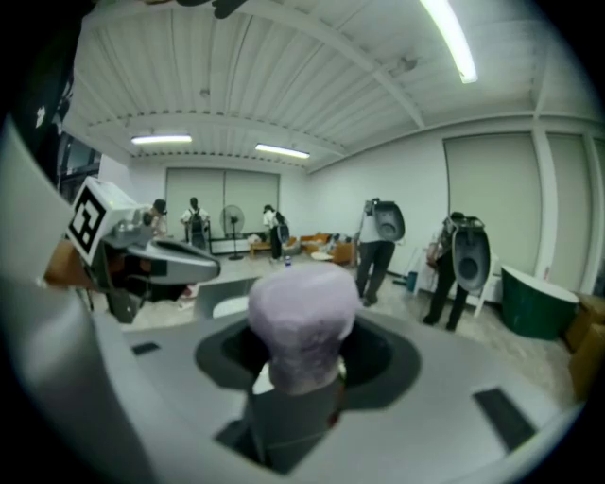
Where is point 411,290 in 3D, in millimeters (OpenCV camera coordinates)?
(1647, 825, 1857)

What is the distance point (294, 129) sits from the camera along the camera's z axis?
2449 mm

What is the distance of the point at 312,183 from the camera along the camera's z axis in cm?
488.6

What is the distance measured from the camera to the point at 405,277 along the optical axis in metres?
2.235

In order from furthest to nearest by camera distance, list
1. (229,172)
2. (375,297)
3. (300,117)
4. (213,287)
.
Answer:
(229,172) > (300,117) > (375,297) > (213,287)

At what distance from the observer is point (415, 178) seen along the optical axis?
209.1 centimetres

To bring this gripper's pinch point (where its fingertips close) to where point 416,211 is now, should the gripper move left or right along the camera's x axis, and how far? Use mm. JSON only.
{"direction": "right", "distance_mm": 1973}

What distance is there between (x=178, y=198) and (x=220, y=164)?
1.661 m

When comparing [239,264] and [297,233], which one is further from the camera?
[297,233]

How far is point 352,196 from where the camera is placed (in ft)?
11.298

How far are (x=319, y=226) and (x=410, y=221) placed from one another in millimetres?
2882

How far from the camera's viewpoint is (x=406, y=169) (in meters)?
2.215

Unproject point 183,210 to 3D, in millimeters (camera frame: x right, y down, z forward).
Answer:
(-3700, -841, 3445)

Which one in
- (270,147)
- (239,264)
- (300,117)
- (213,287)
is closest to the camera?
(213,287)

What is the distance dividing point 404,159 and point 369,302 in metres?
2.646

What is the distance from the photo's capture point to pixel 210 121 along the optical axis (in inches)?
68.06

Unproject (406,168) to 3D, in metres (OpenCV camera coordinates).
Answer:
(1.883, -1.322, 2.214)

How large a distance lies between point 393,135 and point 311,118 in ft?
5.193

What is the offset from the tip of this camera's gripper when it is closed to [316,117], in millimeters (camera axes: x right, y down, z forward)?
(175, -2213, 1979)

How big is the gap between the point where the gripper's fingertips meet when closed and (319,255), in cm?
235.7

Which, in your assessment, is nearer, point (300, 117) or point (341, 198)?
point (300, 117)

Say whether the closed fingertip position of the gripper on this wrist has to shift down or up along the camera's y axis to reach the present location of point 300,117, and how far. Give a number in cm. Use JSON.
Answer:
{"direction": "up", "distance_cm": 221.3}

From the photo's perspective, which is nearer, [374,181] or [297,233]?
[374,181]

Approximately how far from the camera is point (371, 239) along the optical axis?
1.440m

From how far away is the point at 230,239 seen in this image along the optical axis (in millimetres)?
4236

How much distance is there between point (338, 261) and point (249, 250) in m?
2.996

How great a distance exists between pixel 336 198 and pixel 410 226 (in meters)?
2.182
